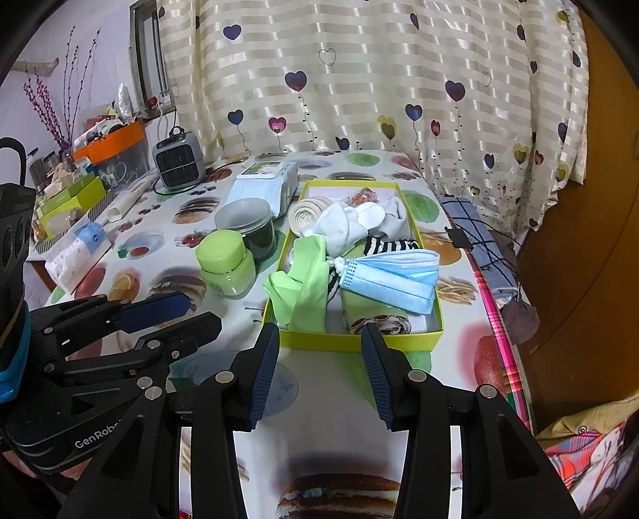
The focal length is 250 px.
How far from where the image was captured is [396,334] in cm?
18.6

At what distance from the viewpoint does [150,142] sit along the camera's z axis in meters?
0.667

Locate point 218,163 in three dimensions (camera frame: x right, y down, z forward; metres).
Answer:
(-0.288, -0.305, 0.627)

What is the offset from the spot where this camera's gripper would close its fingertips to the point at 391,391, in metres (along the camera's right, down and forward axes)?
(0.024, 0.005, -0.057)

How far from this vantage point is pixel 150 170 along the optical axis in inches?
28.55

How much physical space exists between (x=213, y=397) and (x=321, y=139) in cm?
72.0

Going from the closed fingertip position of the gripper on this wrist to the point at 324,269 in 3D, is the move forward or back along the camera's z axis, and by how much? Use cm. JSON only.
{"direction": "forward", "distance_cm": 7.3}

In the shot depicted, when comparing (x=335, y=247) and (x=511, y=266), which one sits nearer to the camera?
(x=335, y=247)

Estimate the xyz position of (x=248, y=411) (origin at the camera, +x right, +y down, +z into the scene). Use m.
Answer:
(-0.023, 0.046, 0.067)

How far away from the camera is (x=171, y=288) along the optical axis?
275mm

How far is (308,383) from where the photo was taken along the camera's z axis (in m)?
0.188

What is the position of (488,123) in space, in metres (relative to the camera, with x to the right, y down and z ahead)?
(0.504, -0.428, 0.502)

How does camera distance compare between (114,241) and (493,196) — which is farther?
(493,196)

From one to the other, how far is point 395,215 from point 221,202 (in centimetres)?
32.7

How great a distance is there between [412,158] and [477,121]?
0.825 ft

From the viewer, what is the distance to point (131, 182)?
65.2 centimetres

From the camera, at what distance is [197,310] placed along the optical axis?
249 millimetres

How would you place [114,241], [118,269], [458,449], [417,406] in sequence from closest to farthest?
[417,406] < [458,449] < [118,269] < [114,241]

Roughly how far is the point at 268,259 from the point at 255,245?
0.032 m

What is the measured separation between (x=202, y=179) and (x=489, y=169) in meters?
0.829

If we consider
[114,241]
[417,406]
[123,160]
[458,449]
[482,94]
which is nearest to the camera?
[417,406]

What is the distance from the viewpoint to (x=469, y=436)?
54 millimetres

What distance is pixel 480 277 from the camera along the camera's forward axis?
0.259m

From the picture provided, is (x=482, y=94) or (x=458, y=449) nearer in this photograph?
(x=458, y=449)

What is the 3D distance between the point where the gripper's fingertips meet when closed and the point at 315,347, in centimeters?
8.2

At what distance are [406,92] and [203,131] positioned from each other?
0.591 meters

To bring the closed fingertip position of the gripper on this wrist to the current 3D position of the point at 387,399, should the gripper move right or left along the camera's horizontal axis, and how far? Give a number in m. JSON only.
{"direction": "right", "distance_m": 0.022}
